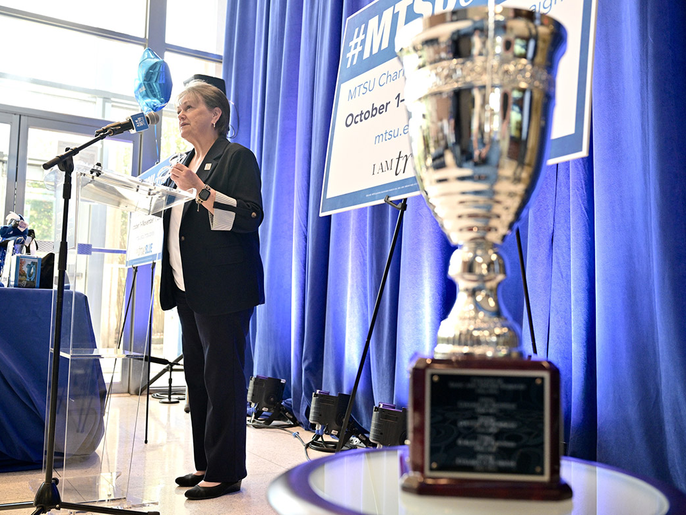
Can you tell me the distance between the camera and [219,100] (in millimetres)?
2037

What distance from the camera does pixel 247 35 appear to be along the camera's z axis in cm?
452

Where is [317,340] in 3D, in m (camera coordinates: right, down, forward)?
(-0.13, 0.42, 3.24)

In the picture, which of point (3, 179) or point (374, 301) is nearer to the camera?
point (374, 301)

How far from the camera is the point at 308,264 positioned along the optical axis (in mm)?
3351

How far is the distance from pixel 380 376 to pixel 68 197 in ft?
4.99

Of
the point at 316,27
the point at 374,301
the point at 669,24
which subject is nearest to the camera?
the point at 669,24

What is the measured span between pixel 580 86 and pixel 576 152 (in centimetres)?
14

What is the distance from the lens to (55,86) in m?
4.56

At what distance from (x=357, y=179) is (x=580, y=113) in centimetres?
88

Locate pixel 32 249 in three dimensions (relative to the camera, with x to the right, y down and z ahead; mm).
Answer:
(-1385, -34, 2817)

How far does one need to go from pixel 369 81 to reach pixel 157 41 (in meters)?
3.30

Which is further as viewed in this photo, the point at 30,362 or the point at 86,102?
the point at 86,102

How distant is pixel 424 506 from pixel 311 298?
2.78 meters

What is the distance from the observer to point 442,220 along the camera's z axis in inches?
23.5

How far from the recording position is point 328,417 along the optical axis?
2736 millimetres

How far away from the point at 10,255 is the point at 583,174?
7.25 feet

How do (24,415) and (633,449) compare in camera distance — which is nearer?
(633,449)

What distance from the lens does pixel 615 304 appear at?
68.3 inches

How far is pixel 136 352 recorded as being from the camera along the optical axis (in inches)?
75.3

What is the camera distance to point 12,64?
14.6 ft

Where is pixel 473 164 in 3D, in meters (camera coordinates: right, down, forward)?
(0.11, -0.08, 0.54)

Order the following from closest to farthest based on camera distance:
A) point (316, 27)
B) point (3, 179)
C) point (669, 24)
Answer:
point (669, 24), point (316, 27), point (3, 179)
